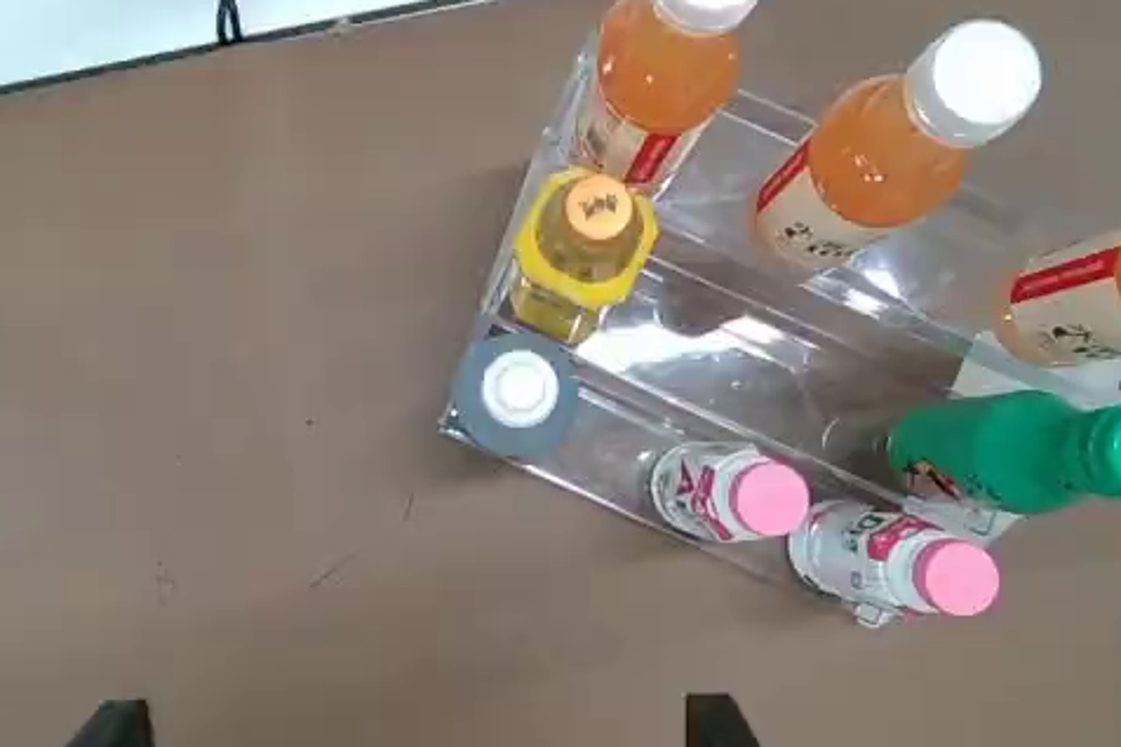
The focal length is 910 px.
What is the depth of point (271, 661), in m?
0.68
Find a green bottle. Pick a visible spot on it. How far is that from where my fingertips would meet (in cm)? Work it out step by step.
Where the fingertips would meet: at (427, 703), depth ≈ 15.6 cm
Green bottle: at (1021, 452), depth ≈ 45.5 cm
Ahead = object depth - fingertip depth = 45.5 - 15.6 = 29.9 cm
Right of the fingertips ≈ 28.2 cm
Down from the fingertips ≈ -2.0 cm
Straight-line distance = sqrt(ahead^2 + right^2 + down^2) = sqrt(29.9^2 + 28.2^2 + (-2.0)^2) = 41.1 cm
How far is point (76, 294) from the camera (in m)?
0.70
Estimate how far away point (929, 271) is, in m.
0.49
